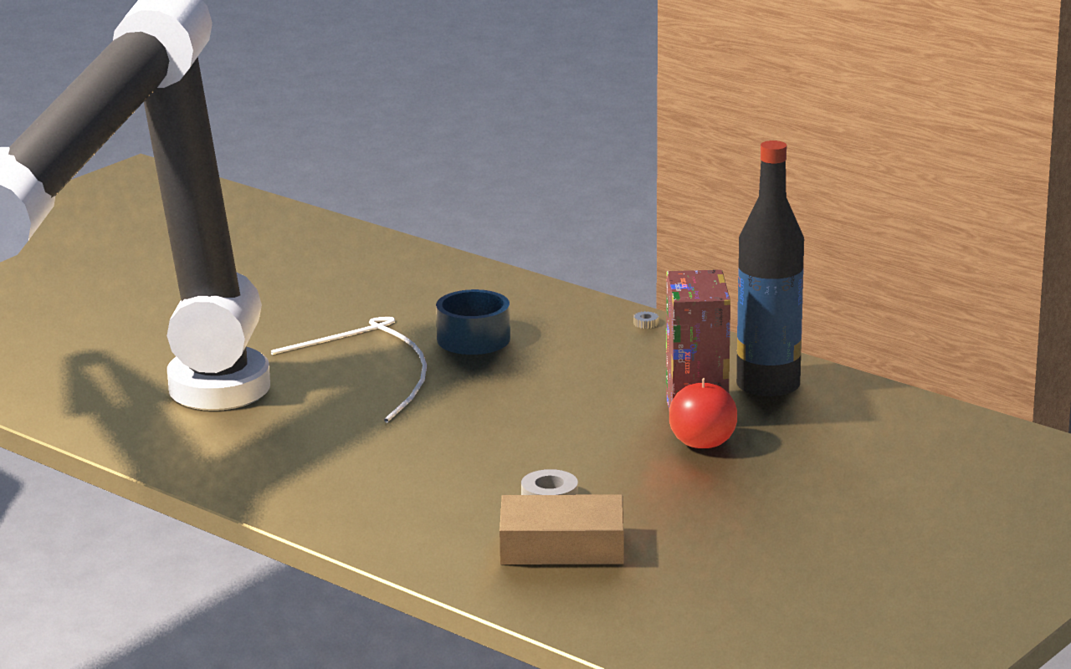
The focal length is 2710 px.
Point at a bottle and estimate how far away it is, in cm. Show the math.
Position in the image: (770, 285)
Opposite edges: (767, 396), (774, 141)
Size in pixels = √((774 − 767)² + (396 − 141)²) = 255 px
Real size ≈ 30.8 cm
Distance = focal length × real size ÷ size in pixels = 2710 × 30.8 ÷ 255 = 327.3 cm
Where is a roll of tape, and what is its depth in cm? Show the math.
Position in the image: (473, 322)
Opposite edges: (437, 321), (509, 321)
Size in pixels = 509 − 437 = 72 px
Real size ≈ 8.9 cm
Distance = focal length × real size ÷ size in pixels = 2710 × 8.9 ÷ 72 = 335.0 cm
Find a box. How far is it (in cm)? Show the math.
Position in the image: (561, 529)
Opposite edges: (499, 529), (622, 529)
Size in pixels = 622 − 499 = 123 px
Real size ≈ 12.8 cm
Distance = focal length × real size ÷ size in pixels = 2710 × 12.8 ÷ 123 = 282.0 cm
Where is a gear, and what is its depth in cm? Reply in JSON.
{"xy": [646, 319], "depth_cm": 337.8}
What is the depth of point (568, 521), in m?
2.827
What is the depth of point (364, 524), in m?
2.913
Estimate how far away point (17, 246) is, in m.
2.812
